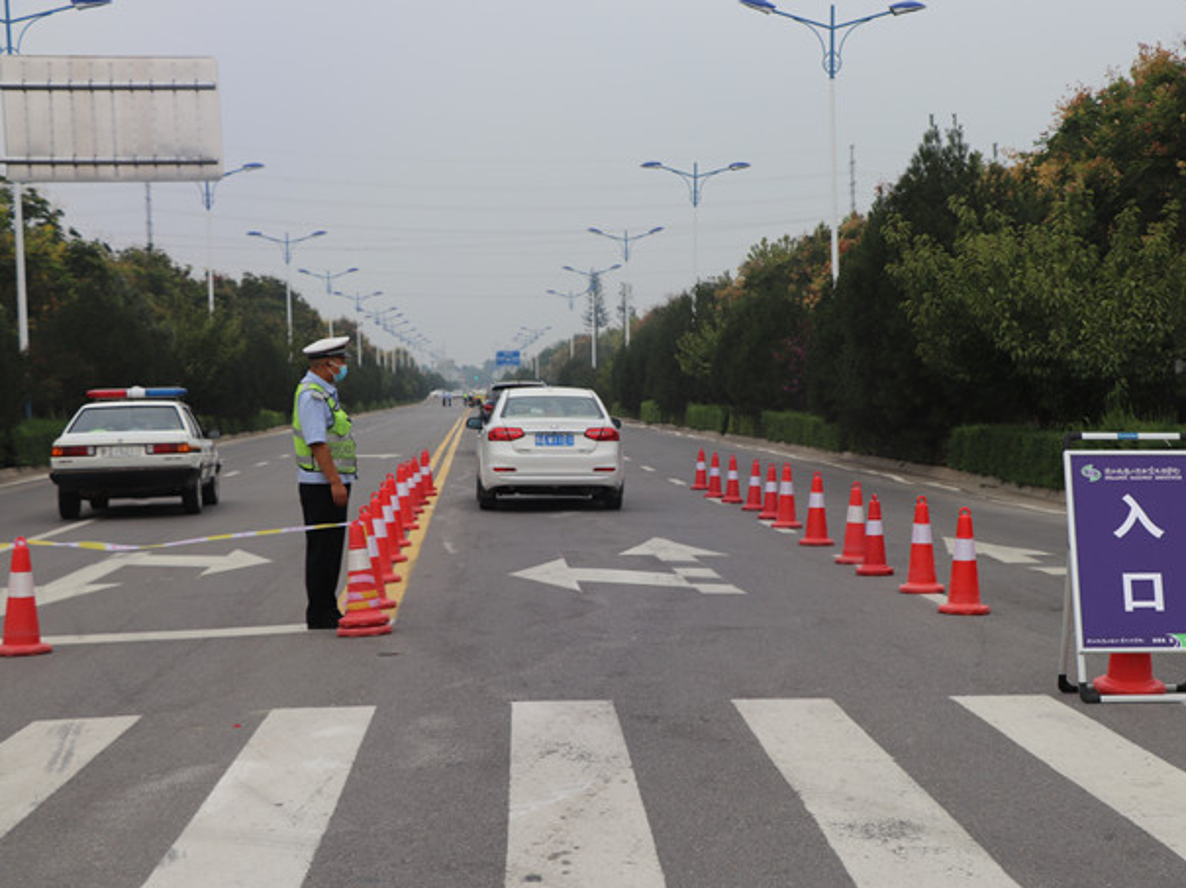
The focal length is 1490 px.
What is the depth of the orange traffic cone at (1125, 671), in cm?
763.3
